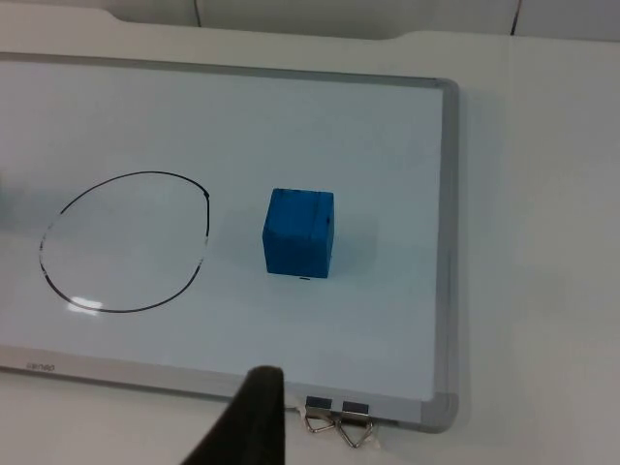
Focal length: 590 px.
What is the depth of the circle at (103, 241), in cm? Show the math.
Physical size: about 14.1 cm
Edge pixels: (42, 241), (206, 241)
Apparent size = 206 - 42 = 164 px
Depth = focal length * physical size / apparent size = 590 * 14.1 / 164 = 50.7 cm
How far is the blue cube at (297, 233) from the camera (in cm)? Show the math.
Physical size: about 6.8 cm
Edge pixels: (294, 275), (302, 190)
Apparent size = sqrt((302 - 294)^2 + (275 - 190)^2) = 85 px
Depth = focal length * physical size / apparent size = 590 * 6.8 / 85 = 47.2 cm
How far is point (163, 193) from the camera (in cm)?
54.1
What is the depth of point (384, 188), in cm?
53.5
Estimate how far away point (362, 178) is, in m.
0.545
